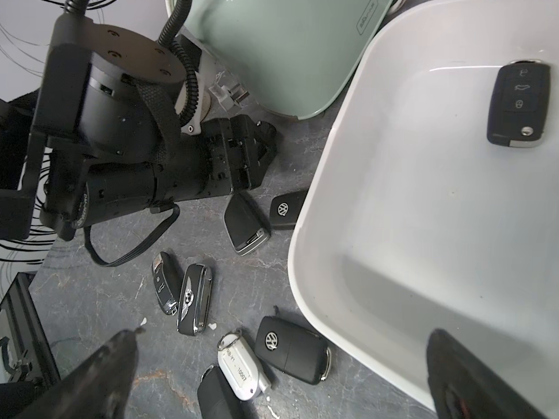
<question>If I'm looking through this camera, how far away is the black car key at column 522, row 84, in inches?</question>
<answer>Maybe 8.6 inches.</answer>
